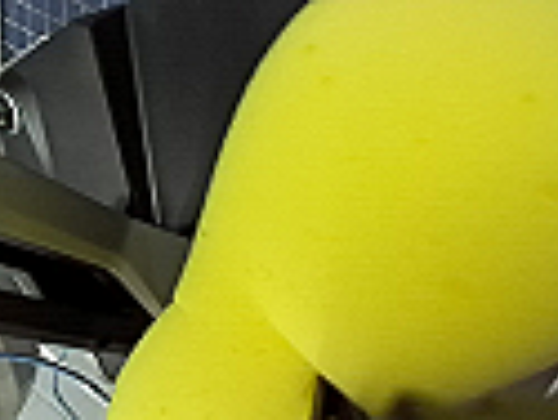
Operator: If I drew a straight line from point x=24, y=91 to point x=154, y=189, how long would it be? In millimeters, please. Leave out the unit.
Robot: 200
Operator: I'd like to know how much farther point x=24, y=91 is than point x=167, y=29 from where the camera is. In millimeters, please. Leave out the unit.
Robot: 68
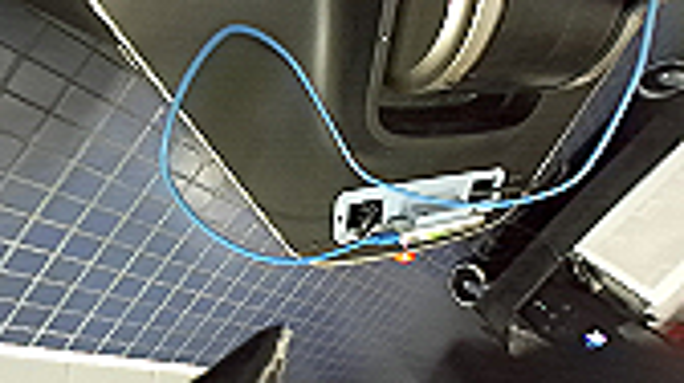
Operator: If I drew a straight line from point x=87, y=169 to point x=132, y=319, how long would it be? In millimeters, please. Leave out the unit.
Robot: 283
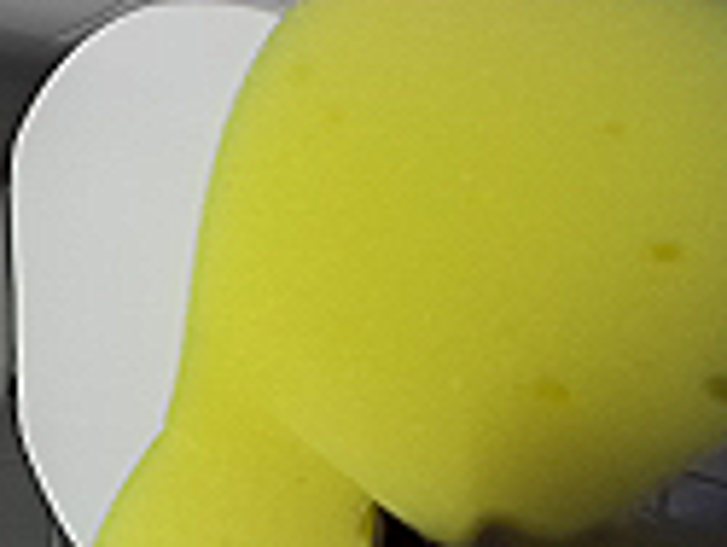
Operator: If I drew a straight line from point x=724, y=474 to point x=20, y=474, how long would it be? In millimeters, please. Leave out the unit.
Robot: 932
